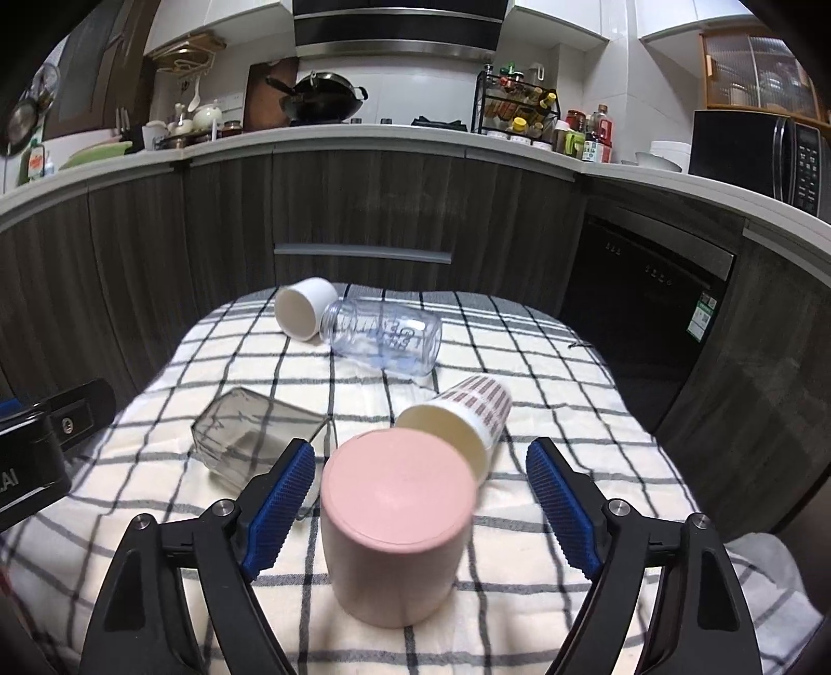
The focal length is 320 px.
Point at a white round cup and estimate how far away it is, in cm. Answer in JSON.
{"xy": [304, 307], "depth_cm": 35.7}
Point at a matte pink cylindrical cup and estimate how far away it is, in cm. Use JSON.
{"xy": [398, 525], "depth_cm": 9.3}
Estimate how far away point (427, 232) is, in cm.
94.4
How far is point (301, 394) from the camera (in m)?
0.300
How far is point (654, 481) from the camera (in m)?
0.232
